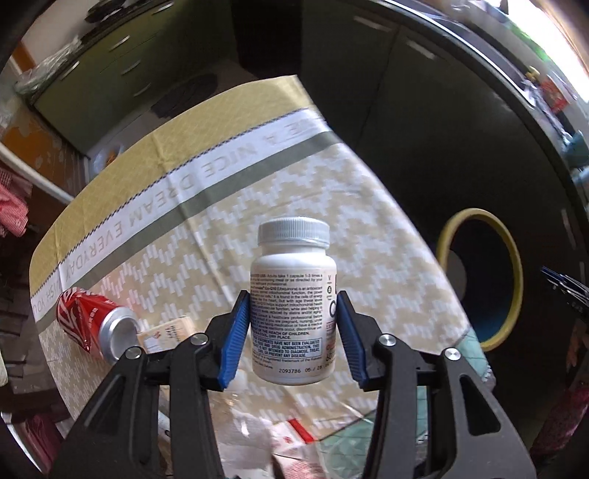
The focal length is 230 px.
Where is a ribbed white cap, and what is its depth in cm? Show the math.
Pixel: (294, 233)
Edge pixels: (258, 229), (329, 232)
Size in pixels = √((329 - 258)² + (232 - 229)²) = 71 px
Physical size ≈ 3.6 cm
Depth = focal length × physical size / size in pixels = 230 × 3.6 / 71 = 11.7 cm
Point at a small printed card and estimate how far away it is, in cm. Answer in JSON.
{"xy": [166, 331], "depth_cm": 17.9}
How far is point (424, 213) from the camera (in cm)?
78.9
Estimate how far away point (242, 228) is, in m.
0.23
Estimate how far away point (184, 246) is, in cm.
22.0
